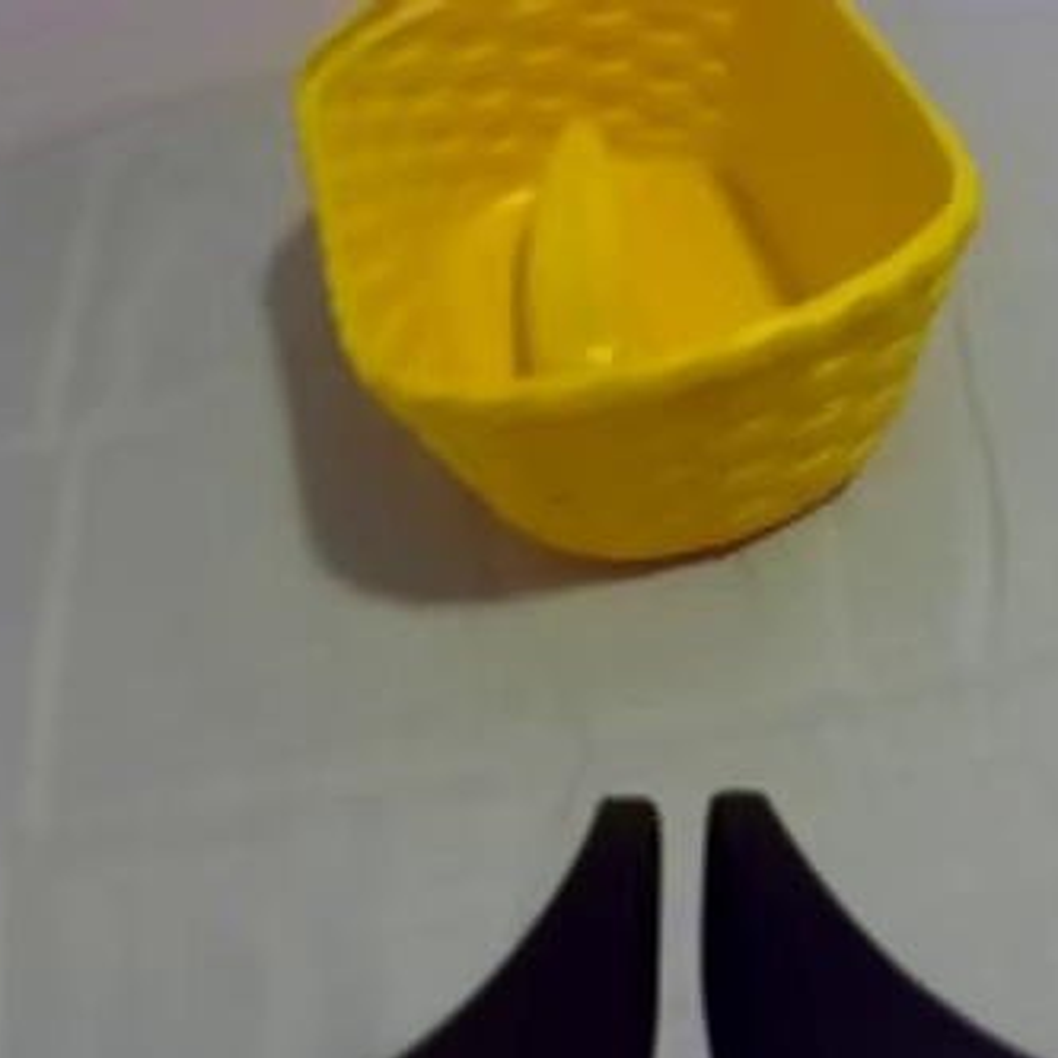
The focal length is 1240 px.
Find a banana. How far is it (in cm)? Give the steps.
Pixel: (578, 253)
Edge pixels: (528, 248), (624, 245)
Size in the image = √((624 - 528)² + (248 - 245)²) = 96 px
True size ≈ 3.9 cm
Distance from the camera = focal length · true size / size in the image = 1240 · 3.9 / 96 = 50.4 cm
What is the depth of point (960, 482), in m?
0.427
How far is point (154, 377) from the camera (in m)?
0.502
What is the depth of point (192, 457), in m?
0.474
